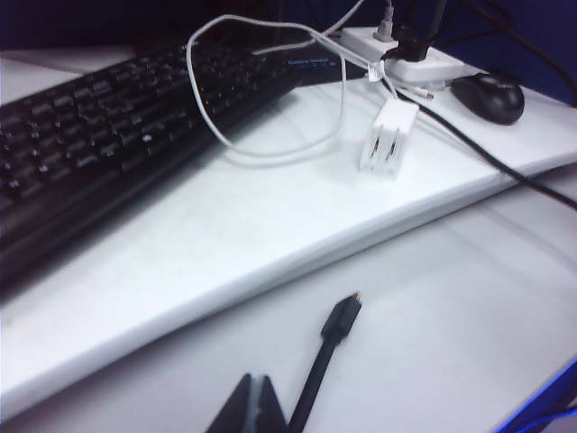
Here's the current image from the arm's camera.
Q: Give the depth of the point at 448,362 relative to the camera. Answer in inches. Just the number.
A: 10.3
Q: Who's farther from the camera here, the point at 405,257 or the point at 41,352?
A: point at 405,257
Q: What's the camera depth reading for the point at 396,135? Answer in inches. Just the number.
A: 12.5
Q: Find the distance between the point at 251,65 and the camera. Answer in inches. Just the number.
A: 15.4
Q: Need depth of the point at 170,403 from the camera. Answer in inches. Just the number.
A: 8.7
Q: The point at 509,47 is how far from the camera? Answer in inches. Just the number.
A: 29.9
Q: Calculate the distance from the point at 251,65 to the point at 41,352. Answer in inches. Just the number.
A: 11.8
